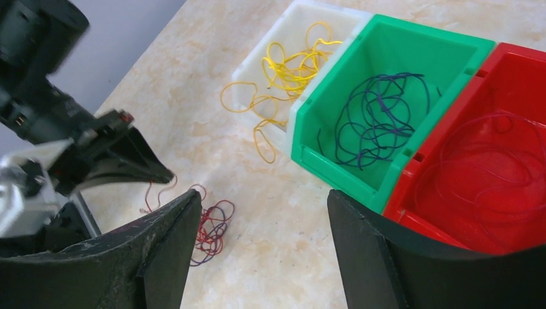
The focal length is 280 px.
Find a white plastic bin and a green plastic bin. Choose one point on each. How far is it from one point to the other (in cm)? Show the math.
White plastic bin: at (308, 12), depth ≈ 36.5 cm
Green plastic bin: at (396, 46), depth ≈ 30.2 cm
Offset in the image plane ≈ 11.3 cm
Depth offset = 36.5 − 30.2 = 6.3 cm
Total distance = √(offset in the image plane² + depth offset²) = √(11.3² + 6.3²) = 12.9 cm
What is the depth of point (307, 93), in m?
0.30
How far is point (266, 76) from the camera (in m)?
0.39
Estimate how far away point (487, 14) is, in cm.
33.1
